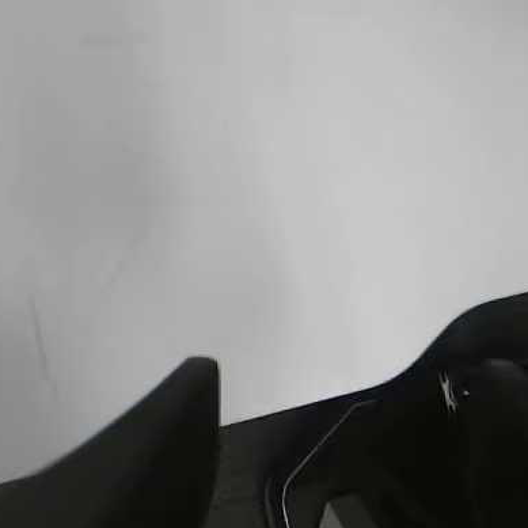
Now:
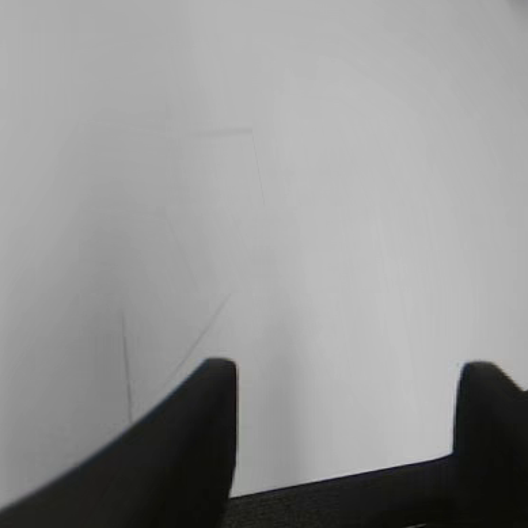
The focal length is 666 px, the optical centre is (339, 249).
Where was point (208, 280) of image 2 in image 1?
[114, 264]
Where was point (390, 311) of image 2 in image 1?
[319, 280]
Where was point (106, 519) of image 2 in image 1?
on the gripper
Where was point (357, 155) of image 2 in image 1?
[272, 104]
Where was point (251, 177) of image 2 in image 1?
[152, 139]
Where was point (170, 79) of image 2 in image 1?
[40, 23]
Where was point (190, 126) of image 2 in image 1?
[72, 82]
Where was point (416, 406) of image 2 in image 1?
[352, 377]
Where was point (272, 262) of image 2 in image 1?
[185, 237]
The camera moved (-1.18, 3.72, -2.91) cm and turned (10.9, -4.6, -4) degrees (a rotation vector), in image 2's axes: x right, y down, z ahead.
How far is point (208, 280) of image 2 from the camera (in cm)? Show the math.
Match in image 1: (114, 264)
Lens distortion: small
With the camera's turn undone = (114, 264) rotated by (-10.9, 4.6, 4) degrees = (163, 377)
Shift in y = 377 - 280 = 97 px
Pixels from centre = 377 - 249 = 128 px
Depth = (focal length × move down - pixels from centre × move ahead) / shift = (666 × 3.72 - 128 × (-2.91)) / 97 = (2477.52 - (-372.48)) / 97 = 2850 / 97 = 29.4 cm
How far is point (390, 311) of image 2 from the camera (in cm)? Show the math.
Match in image 1: (319, 280)
Lens distortion: small
With the camera's turn undone = (319, 280) rotated by (-10.9, 4.6, 4) degrees = (366, 410)
Shift in y = 410 - 311 = 99 px
Pixels from centre = 410 - 249 = 161 px
Depth = (focal length × move down - pixels from centre × move ahead) / shift = (666 × 3.72 - 161 × (-2.91)) / 99 = (2477.52 - (-468.51)) / 99 = 2946.03 / 99 = 29.8 cm
